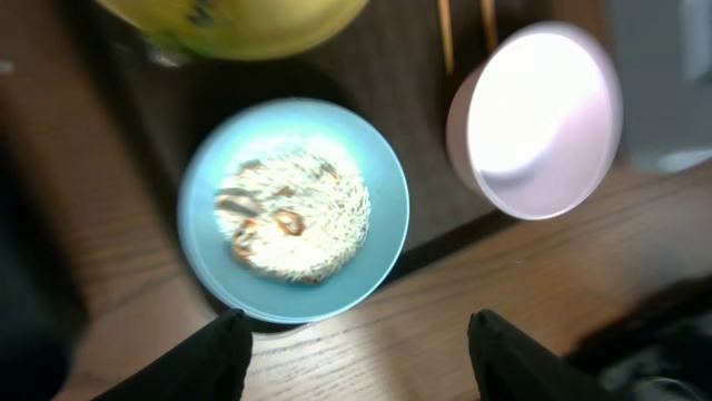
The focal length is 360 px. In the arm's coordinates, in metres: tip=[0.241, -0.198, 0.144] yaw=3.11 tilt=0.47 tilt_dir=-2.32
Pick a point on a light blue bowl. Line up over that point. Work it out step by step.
Light blue bowl: pixel (290, 120)
Spot straight below the gripper: (286, 230)
Error right in the picture ≈ 0.002 m
Error up in the picture ≈ 0.067 m
Picture right, in the arm's axes = (cos(yaw), sin(yaw)) = (cos(3.11), sin(3.11)) = (-1.000, 0.032)
Picture up, in the arm's axes = (-sin(yaw), cos(yaw)) = (-0.032, -1.000)
Move = error right * picture right + error up * picture up = 0.002 * (-1.000, 0.032) + 0.067 * (-0.032, -1.000) = (-0.004, -0.067) m
New position = tip + move = (0.241, -0.198) + (-0.004, -0.067) = (0.237, -0.265) m
Distance to move = sqrt((-0.004)^2 + (-0.067)^2) = 0.067 m
Already lined up (within 0.02 m)? 0.067 >= 0.02, so no
